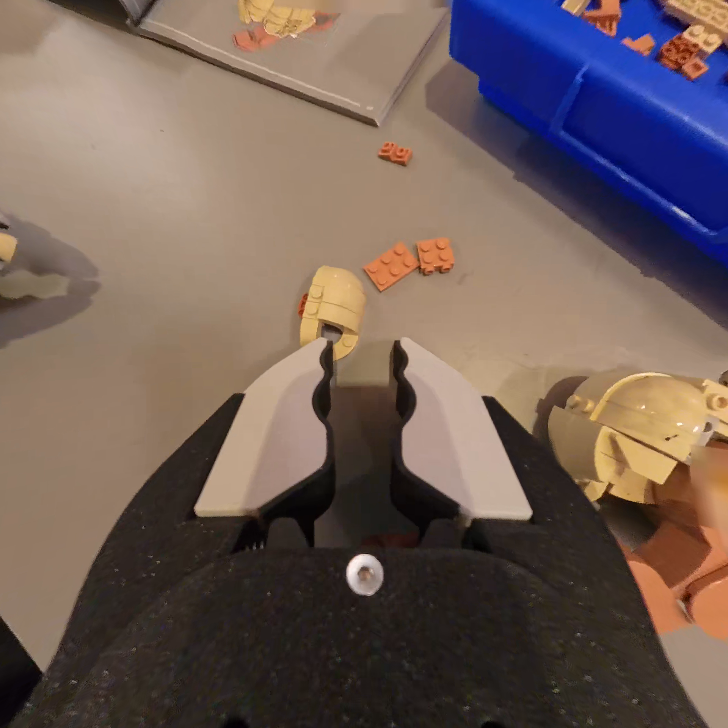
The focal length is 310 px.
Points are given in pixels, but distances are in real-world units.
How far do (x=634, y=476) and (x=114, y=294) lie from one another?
0.260m

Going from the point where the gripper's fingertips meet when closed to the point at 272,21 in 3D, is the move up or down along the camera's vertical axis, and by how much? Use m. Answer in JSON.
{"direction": "up", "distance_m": 0.206}

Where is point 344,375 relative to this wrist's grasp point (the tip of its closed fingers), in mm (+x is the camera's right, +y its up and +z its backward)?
(-10, -15, -8)

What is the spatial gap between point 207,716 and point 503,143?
22.2 centimetres

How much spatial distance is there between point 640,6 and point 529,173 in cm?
10.5

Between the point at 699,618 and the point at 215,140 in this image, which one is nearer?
the point at 699,618

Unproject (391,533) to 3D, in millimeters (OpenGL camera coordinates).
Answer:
(12, -76, -137)

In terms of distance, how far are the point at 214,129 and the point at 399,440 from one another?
0.729ft

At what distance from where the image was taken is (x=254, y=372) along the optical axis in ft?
0.521

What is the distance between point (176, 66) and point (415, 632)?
311 mm

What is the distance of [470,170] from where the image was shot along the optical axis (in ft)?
0.530

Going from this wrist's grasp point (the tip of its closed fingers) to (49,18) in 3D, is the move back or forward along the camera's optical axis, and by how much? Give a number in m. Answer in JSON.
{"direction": "forward", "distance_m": 0.081}

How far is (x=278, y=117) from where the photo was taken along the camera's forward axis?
0.184 metres

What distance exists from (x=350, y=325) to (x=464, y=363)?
0.057 meters

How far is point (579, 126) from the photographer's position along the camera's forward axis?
0.400 ft

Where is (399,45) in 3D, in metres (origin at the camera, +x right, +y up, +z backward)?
(0.021, 0.184, -0.177)

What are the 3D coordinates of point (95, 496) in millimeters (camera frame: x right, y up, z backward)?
(-139, -68, -158)

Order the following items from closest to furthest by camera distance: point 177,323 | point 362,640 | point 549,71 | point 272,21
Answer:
point 362,640, point 549,71, point 177,323, point 272,21

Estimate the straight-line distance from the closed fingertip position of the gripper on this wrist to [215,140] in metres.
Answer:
0.162

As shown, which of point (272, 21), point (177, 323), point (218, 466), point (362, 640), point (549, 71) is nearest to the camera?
point (362, 640)

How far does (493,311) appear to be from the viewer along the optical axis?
14.8cm

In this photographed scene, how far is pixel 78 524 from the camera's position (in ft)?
0.514

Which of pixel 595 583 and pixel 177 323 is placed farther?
pixel 177 323

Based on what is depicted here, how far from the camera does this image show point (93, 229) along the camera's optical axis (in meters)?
0.188

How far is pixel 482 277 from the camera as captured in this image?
5.95 inches

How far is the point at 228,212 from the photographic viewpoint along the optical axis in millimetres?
177
